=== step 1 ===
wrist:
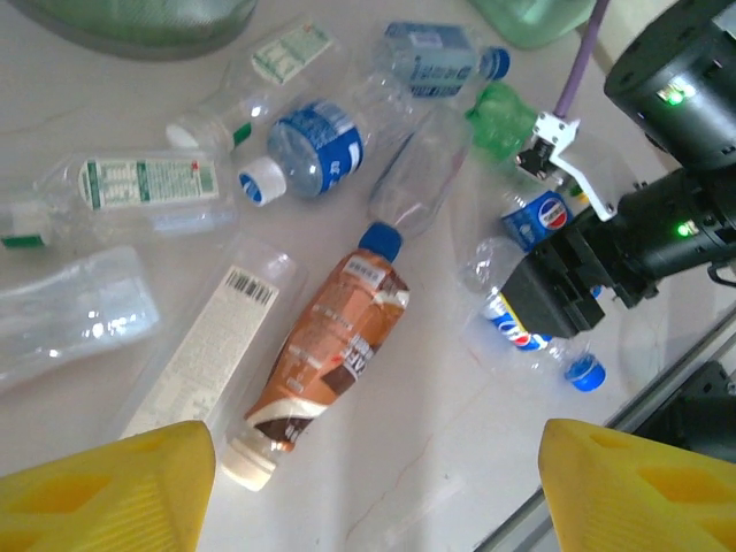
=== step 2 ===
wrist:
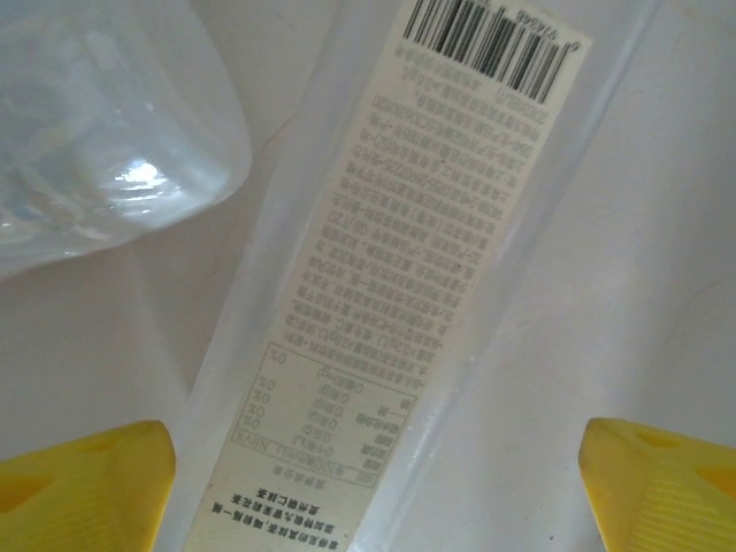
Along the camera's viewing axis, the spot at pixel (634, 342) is 16 centimeters out.
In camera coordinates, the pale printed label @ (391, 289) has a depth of 8 centimeters.
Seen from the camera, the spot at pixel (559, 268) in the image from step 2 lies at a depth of 15 centimeters.
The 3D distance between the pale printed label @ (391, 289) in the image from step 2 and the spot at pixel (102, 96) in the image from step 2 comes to 6 centimeters.
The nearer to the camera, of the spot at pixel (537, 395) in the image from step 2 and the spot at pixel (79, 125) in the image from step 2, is the spot at pixel (79, 125) in the image from step 2.
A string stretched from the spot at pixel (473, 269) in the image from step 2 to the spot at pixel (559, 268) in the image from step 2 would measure 8 centimeters.
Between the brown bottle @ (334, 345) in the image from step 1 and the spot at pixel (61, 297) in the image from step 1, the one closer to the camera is the spot at pixel (61, 297) in the image from step 1.
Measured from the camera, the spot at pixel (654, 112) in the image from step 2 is 14 centimeters away.
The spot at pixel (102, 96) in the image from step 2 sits 7 centimeters from the camera.
